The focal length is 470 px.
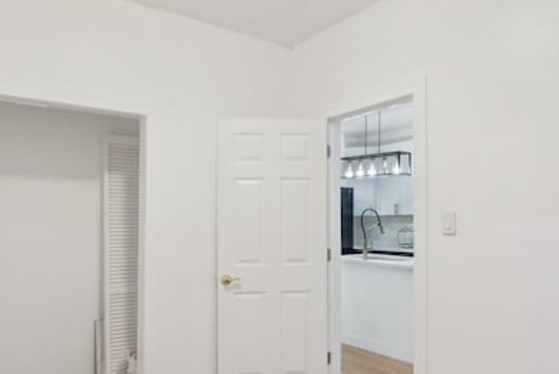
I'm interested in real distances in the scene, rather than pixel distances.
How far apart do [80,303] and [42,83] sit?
1.68 metres

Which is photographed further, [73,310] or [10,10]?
[73,310]

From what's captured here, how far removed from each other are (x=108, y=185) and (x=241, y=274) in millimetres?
1249

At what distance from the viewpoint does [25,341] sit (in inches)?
131

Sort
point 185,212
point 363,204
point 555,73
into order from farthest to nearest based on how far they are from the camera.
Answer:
1. point 363,204
2. point 185,212
3. point 555,73

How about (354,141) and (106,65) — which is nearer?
(106,65)

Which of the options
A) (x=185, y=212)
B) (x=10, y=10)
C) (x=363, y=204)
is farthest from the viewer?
(x=363, y=204)

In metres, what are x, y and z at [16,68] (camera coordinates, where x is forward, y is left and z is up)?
(2.74, 1.51, 0.68)

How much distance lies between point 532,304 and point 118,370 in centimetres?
281

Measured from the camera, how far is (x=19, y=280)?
3.33 meters

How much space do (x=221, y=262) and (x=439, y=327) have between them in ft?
5.02

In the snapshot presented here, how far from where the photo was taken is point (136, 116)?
3.21 m

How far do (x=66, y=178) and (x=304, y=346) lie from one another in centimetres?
217

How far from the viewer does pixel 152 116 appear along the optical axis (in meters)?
3.22

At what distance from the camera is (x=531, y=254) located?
88.0 inches

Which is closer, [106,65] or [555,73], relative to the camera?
[555,73]

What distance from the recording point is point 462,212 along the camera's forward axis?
255cm

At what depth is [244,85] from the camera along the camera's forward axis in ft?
12.1

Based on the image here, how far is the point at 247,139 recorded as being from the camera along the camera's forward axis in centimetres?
345

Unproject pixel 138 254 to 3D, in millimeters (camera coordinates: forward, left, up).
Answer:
(3384, 1014, -488)

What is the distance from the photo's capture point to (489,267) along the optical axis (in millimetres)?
2407

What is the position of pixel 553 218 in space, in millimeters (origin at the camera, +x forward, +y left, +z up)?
(2161, -1257, -147)

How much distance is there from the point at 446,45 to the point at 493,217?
1.01 m
